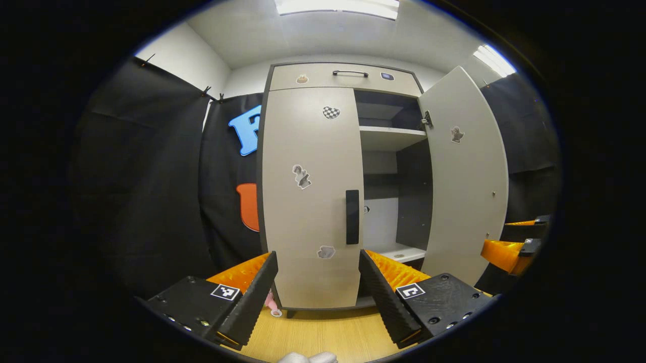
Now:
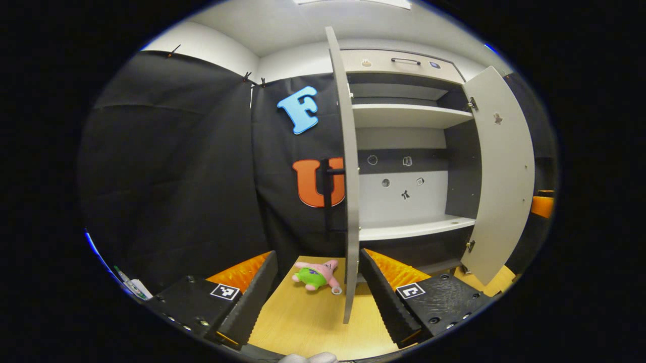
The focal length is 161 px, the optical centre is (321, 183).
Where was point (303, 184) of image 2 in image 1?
[246, 208]
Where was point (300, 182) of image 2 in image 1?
[243, 205]
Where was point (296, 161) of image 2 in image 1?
[240, 183]
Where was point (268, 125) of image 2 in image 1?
[218, 144]
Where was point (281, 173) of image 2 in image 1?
[225, 194]
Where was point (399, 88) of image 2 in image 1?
hidden
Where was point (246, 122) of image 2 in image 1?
[197, 139]
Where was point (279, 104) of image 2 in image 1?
[231, 122]
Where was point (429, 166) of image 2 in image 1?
[378, 193]
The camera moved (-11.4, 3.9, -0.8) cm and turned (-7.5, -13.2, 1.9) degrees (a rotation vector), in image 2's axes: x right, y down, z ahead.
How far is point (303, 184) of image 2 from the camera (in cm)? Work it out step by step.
In image 1: (246, 208)
Lens distortion: too large to triangulate
Depth by eye ≈ 89.2 cm
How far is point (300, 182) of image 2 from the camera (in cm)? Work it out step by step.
In image 1: (243, 205)
Lens distortion: too large to triangulate
Depth by eye ≈ 89.2 cm
